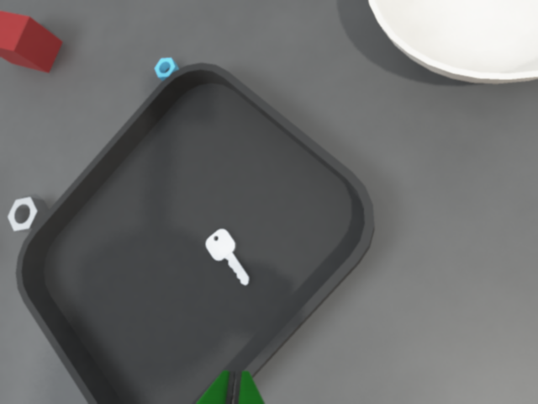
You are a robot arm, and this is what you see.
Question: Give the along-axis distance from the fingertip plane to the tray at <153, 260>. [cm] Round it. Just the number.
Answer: 14

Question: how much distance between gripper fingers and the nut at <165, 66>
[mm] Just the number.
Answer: 251

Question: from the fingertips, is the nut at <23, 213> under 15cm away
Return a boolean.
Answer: False

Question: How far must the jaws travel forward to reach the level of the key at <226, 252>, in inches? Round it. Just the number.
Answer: 5

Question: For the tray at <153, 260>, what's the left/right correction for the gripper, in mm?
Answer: left 72

